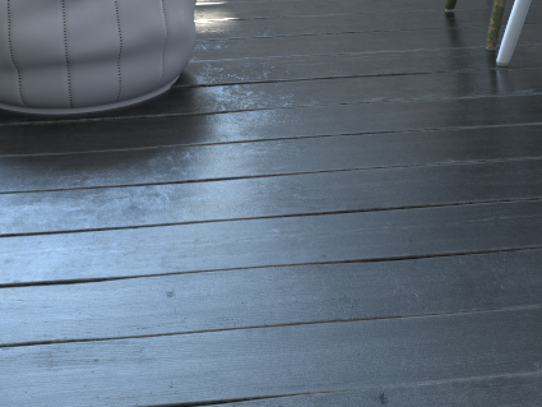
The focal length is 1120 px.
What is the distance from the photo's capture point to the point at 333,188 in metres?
2.14

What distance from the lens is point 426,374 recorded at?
1612 millimetres

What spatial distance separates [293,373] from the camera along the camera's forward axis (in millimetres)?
1617

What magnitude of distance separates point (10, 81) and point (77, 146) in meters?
0.25

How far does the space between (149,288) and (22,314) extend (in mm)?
201

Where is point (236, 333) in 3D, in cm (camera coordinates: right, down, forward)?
(-5, 19, 171)

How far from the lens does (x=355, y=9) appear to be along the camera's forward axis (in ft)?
10.5

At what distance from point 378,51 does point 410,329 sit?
1.28 meters

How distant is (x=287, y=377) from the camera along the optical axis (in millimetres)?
1609

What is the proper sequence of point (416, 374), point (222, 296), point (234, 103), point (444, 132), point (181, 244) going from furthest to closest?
point (234, 103) → point (444, 132) → point (181, 244) → point (222, 296) → point (416, 374)

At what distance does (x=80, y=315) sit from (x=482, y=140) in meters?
0.98

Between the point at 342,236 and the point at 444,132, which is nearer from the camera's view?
the point at 342,236

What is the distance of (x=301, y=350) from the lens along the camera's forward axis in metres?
1.67

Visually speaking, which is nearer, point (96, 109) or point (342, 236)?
point (342, 236)

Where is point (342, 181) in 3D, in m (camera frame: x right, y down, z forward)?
(0.14, -0.04, 2.17)

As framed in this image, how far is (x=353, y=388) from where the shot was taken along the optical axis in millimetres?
1585

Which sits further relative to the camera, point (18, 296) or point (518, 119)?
point (518, 119)

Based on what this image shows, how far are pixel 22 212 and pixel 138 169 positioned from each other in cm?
27

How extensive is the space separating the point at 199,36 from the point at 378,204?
1092 millimetres

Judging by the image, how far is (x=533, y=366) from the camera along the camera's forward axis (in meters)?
1.63

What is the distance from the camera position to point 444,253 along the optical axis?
6.30 feet

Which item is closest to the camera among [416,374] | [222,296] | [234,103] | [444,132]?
[416,374]

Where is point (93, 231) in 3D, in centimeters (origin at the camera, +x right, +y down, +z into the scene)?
(-31, 5, 200)
